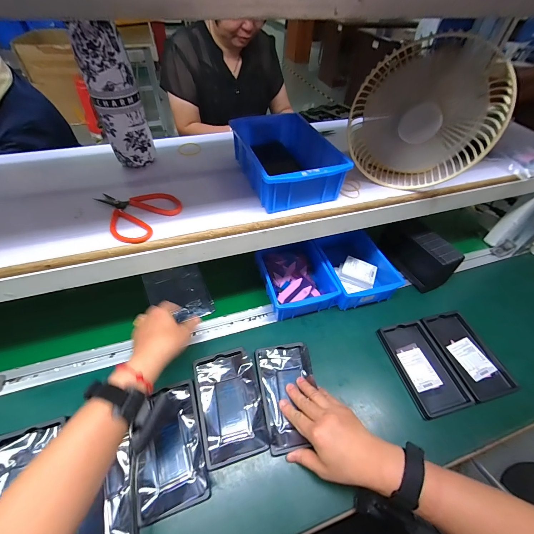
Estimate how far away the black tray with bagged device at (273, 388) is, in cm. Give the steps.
Edge pixels: (280, 345), (297, 448)
Real size across the view ≈ 17.2 cm
Size in the image = √((297 - 280)² + (448 - 345)²) = 104 px
Focal length ≈ 260 px
Depth = focal length × real size / size in the image = 260 × 17.2 / 104 = 43.0 cm
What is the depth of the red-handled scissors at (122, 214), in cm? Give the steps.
Edge pixels: (97, 201), (178, 199)
Real size across the view ≈ 11.6 cm
Size in the image = √((178 - 97)² + (201 - 199)²) = 81 px
Depth = focal length × real size / size in the image = 260 × 11.6 / 81 = 37.2 cm
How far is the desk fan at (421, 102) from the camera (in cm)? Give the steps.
Edge pixels: (349, 111), (513, 110)
Real size across the view ≈ 25.0 cm
Size in the image = √((513 - 349)² + (111 - 110)²) = 164 px
Depth = focal length × real size / size in the image = 260 × 25.0 / 164 = 39.6 cm
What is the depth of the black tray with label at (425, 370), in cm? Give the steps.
Edge pixels: (399, 324), (450, 413)
Real size across the view ≈ 18.8 cm
Size in the image = √((450 - 399)² + (413 - 324)²) = 103 px
Depth = focal length × real size / size in the image = 260 × 18.8 / 103 = 47.5 cm
